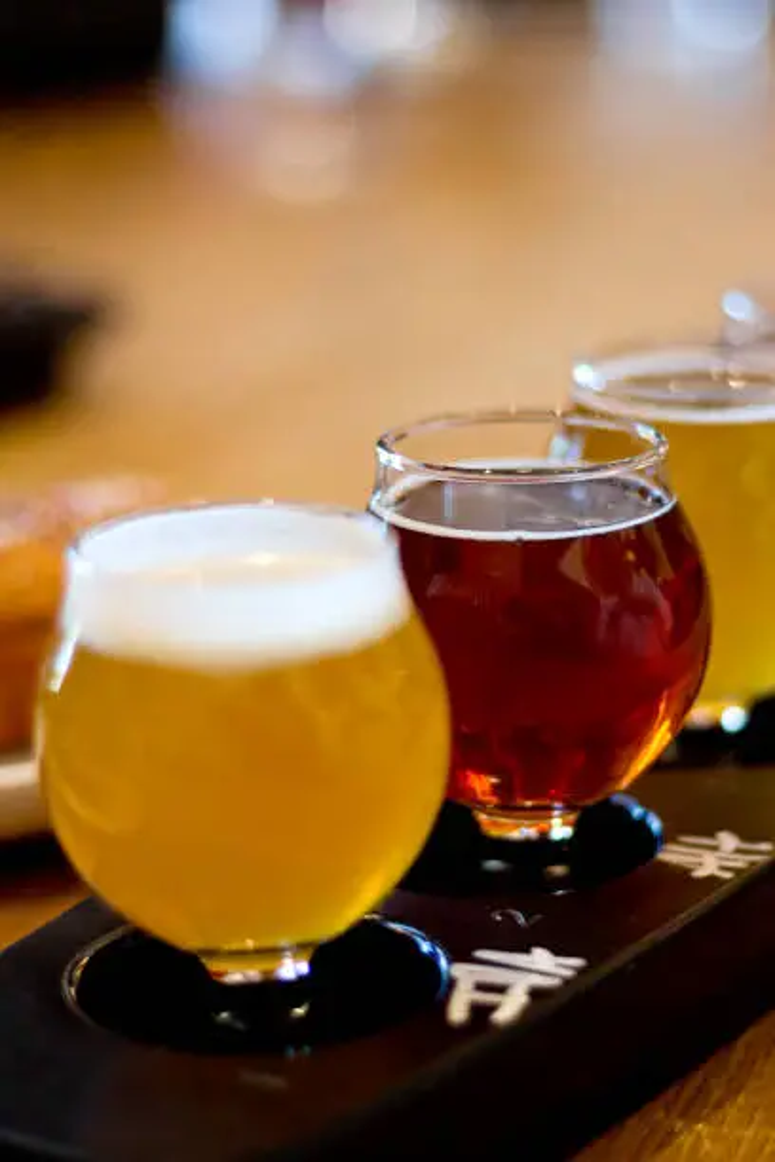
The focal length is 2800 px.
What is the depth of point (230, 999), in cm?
50.1
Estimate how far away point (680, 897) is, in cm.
53.5
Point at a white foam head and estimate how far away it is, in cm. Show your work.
Position in the image: (234, 585)
Edges: (67, 593), (401, 578)
Size in the image = √((401 − 67)² + (593 − 578)²) = 334 px
Physical size ≈ 5.7 cm
Depth = focal length × physical size / size in the image = 2800 × 5.7 / 334 = 47.8 cm
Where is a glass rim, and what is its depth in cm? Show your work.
Position in the image: (211, 506)
Edges: (67, 547), (367, 509)
Size in the image = √((367 − 67)² + (547 − 509)²) = 302 px
Physical size ≈ 5.3 cm
Depth = focal length × physical size / size in the image = 2800 × 5.3 / 302 = 49.1 cm
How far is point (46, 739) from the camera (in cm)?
48.7
